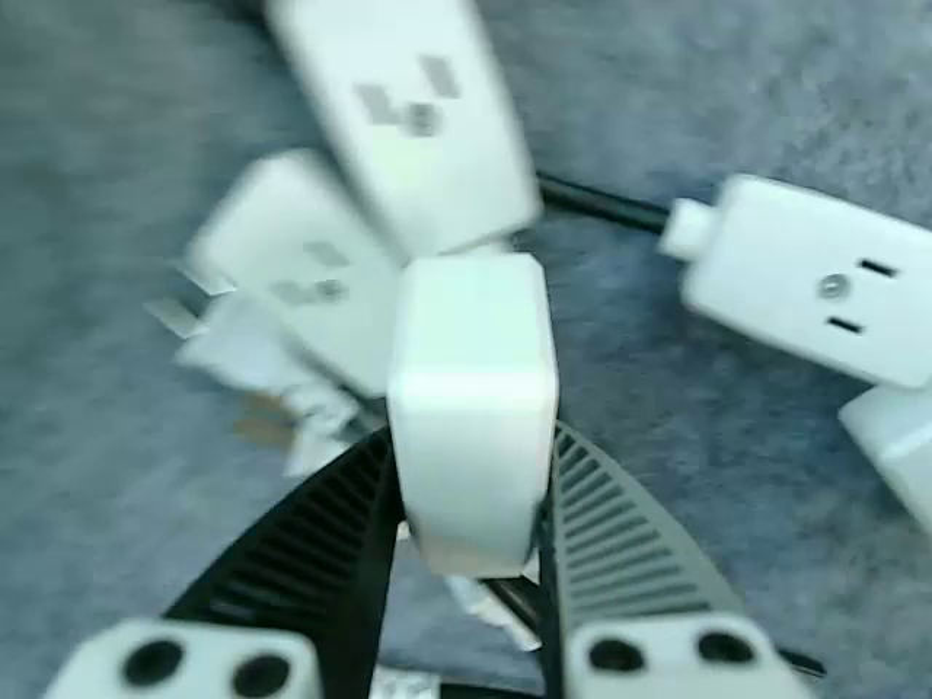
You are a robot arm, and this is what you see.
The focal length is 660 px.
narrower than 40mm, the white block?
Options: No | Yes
Yes

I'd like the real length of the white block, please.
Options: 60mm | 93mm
60mm

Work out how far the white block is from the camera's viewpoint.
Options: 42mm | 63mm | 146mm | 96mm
96mm

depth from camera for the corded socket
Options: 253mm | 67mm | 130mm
130mm

